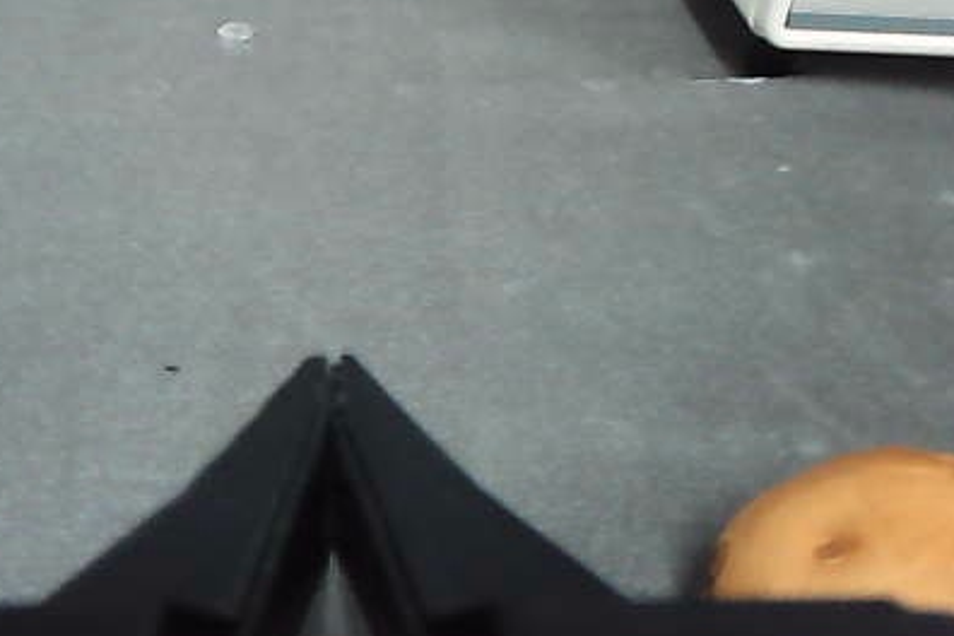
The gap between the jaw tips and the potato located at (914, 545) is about 13.1 centimetres.
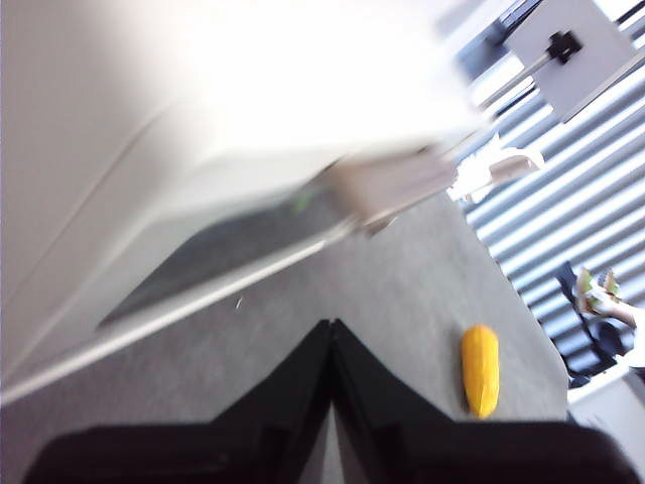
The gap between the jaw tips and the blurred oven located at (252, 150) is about 5.7 centimetres.
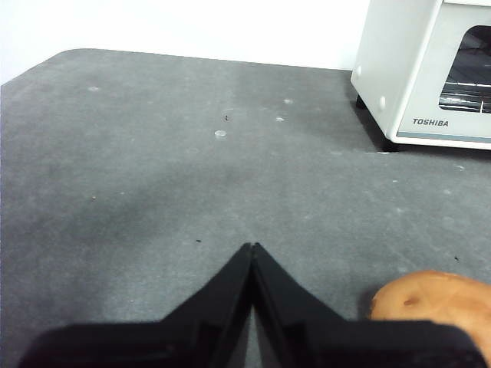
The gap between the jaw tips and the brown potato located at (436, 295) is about 13.2 centimetres.
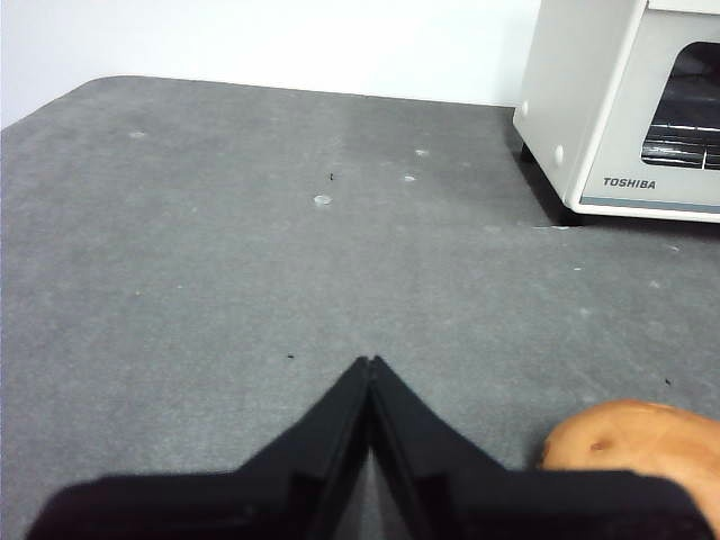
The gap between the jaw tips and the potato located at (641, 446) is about 13.1 centimetres.
